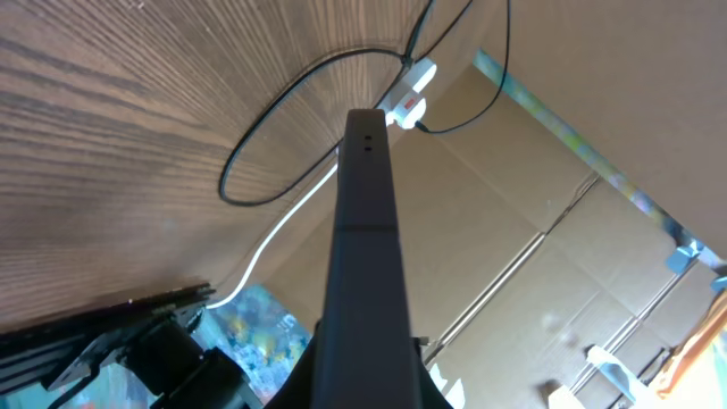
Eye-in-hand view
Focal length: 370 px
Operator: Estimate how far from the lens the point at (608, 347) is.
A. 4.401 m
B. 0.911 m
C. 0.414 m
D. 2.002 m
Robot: B
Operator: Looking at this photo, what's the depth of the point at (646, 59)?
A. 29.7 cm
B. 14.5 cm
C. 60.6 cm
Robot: C
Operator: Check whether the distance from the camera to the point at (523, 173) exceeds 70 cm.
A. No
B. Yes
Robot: B
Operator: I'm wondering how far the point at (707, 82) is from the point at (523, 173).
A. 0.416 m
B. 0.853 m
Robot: A
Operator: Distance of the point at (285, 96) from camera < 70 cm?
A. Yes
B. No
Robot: A
